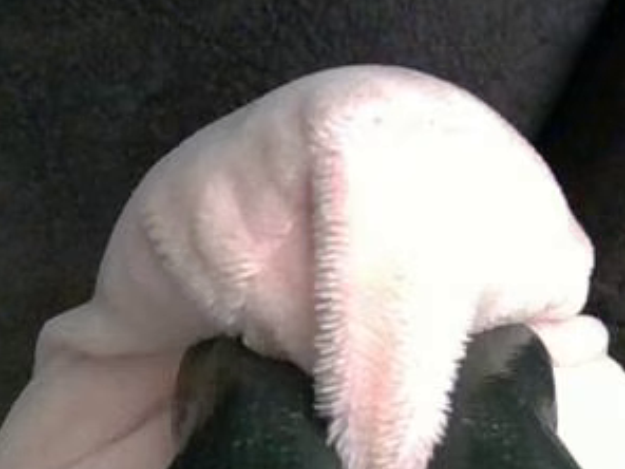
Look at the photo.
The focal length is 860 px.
- What's the camera's distance to the spot at (x=201, y=265)? No need to be exact. Answer in a sentence.
- The depth of the spot at (x=201, y=265) is 8 centimeters.
- how far away is the spot at (x=372, y=237) from the camera in this shot
No need to be exact. Answer in a sentence.
- The photo places the spot at (x=372, y=237) at a depth of 7 centimeters.
- For the spot at (x=564, y=43) and the spot at (x=507, y=229), how much farther from the camera is the first? No need to be exact. Answer in a sentence.
- In this image, the spot at (x=564, y=43) is behind the spot at (x=507, y=229) by roughly 7 centimeters.
- Depth estimate for the spot at (x=260, y=461), please. No need to be exact. Answer in a sentence.
- The spot at (x=260, y=461) lies at roughly 6 centimeters from the camera.
- Depth of the spot at (x=400, y=404) from the viewer? No need to be exact. Answer in a sentence.
- From the lens, the spot at (x=400, y=404) is about 6 centimeters away.
- Give me the range from the camera to the spot at (x=419, y=438). No need to be exact. Answer in a sentence.
- From where the picture was taken, the spot at (x=419, y=438) is about 6 centimeters away.
- Between the spot at (x=260, y=461) and the spot at (x=372, y=237), how far is it? No need to be exact. Answer in a sentence.
- A string stretched from the spot at (x=372, y=237) to the spot at (x=260, y=461) would measure 2 centimeters.
